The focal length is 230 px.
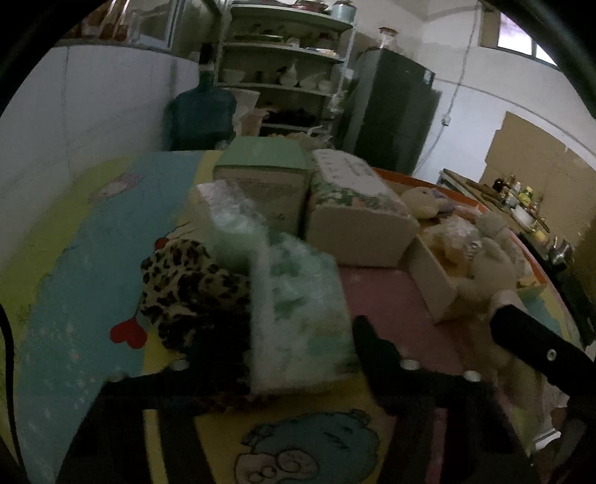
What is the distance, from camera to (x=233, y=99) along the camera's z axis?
0.716 meters

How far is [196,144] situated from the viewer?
2.460 ft

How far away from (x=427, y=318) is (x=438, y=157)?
6.891ft

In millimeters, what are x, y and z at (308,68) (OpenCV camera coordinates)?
(108, -1645, 1449)

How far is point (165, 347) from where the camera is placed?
4.15 inches

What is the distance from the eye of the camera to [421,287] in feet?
0.551

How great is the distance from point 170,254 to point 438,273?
187mm

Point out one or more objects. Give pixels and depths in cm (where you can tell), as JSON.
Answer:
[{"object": "green box", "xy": [260, 178], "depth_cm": 14.3}, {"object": "desk", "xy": [67, 282]}, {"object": "flowery tissue box", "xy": [354, 208], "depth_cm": 14.2}]

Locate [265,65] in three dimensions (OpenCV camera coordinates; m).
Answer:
(-0.254, -1.631, 1.387)

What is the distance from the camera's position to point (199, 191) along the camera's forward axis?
4.90 inches

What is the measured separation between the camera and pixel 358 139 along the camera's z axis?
5.353 feet

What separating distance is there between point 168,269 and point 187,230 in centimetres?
7.0

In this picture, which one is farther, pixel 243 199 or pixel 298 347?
pixel 243 199

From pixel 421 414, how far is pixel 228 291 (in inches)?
3.82

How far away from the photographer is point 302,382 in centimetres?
7.6

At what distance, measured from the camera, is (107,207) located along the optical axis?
190 millimetres

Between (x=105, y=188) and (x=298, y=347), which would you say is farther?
(x=105, y=188)

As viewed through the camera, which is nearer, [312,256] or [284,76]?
[312,256]
